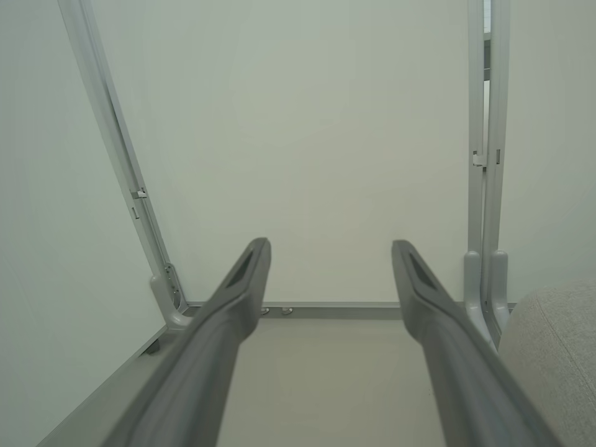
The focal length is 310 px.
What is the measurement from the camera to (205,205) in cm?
96.9

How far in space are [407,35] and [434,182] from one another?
1.145ft

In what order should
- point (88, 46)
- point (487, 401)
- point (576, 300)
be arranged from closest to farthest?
point (487, 401) < point (576, 300) < point (88, 46)

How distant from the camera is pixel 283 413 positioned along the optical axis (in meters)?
0.71

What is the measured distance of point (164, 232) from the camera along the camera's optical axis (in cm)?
104.8

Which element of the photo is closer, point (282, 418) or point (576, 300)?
point (576, 300)

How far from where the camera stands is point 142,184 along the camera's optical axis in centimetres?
99.8

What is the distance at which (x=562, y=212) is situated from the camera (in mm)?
678

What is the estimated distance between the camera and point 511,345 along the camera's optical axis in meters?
0.43

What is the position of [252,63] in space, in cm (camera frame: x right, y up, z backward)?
(-11.3, 40.9, -77.8)

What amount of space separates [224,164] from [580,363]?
0.86 metres

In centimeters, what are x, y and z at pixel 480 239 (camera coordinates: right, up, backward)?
(47.9, -4.4, -76.2)

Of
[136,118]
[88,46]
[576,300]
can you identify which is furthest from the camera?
[136,118]

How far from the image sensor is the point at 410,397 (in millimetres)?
670

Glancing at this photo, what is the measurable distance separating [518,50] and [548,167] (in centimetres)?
27.2

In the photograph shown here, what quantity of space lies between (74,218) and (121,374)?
1.445 ft

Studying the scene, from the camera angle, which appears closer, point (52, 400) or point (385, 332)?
point (52, 400)

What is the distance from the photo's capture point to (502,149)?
68.0 cm

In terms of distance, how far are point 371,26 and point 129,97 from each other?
705 millimetres

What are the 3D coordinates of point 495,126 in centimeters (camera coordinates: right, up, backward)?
(46.0, 22.5, -67.0)

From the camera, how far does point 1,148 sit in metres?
0.62

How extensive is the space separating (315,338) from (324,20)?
858 millimetres

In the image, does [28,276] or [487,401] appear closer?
[487,401]
